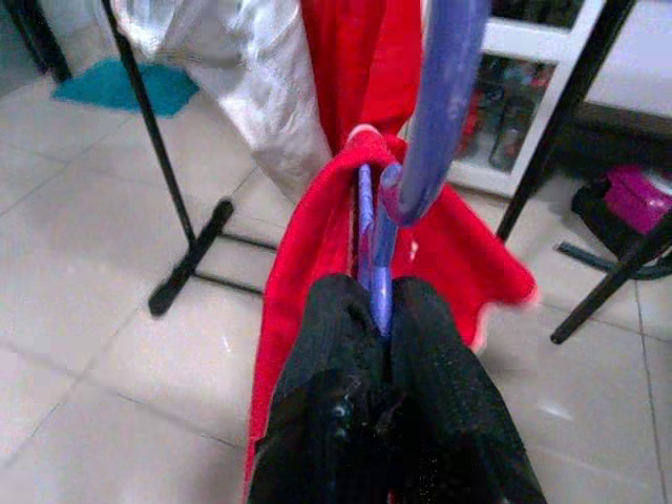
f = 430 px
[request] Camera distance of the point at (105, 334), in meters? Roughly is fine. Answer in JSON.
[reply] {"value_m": 0.91}
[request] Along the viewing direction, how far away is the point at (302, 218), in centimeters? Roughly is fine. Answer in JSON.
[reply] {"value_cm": 14}
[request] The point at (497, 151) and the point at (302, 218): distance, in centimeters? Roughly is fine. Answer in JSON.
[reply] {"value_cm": 108}
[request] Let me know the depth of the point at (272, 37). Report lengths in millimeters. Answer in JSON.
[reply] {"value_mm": 460}
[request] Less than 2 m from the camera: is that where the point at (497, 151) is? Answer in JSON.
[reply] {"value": true}
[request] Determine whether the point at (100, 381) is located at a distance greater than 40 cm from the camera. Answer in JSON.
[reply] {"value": true}
